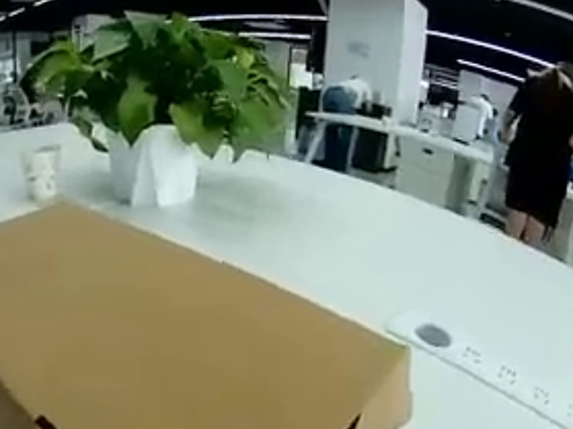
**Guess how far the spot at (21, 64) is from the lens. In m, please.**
Roughly 5.815m.

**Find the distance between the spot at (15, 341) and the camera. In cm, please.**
Roughly 14.7cm.

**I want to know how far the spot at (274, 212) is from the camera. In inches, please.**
Roughly 27.3in.

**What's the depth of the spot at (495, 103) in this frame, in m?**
Roughly 6.085m.

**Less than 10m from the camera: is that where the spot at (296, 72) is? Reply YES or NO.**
YES.

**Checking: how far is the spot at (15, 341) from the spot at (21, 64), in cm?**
Roughly 738.3cm.

